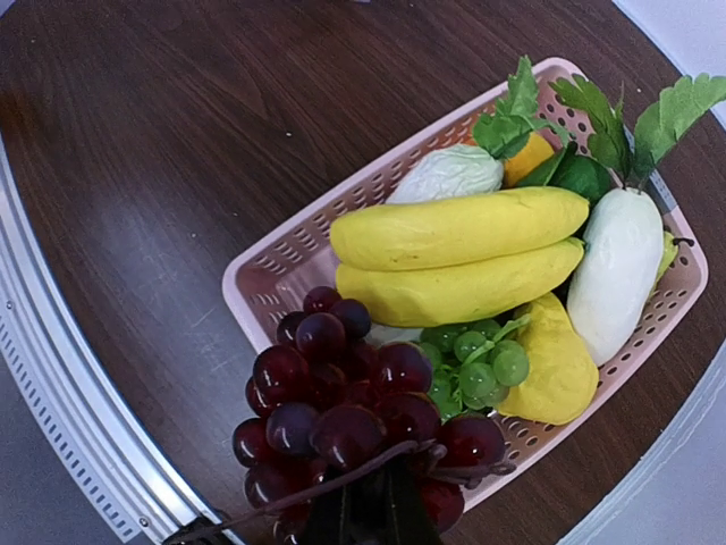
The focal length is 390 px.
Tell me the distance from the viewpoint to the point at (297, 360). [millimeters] It's about 128mm away.
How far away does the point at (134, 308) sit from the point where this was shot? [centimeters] 30.1cm.
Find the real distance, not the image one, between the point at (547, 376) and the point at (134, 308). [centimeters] Estimated: 32.8cm.
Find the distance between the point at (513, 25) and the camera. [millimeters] Estimated at 327mm.
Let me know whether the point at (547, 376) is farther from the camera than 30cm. Nope.
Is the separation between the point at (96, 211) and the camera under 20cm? Nope.
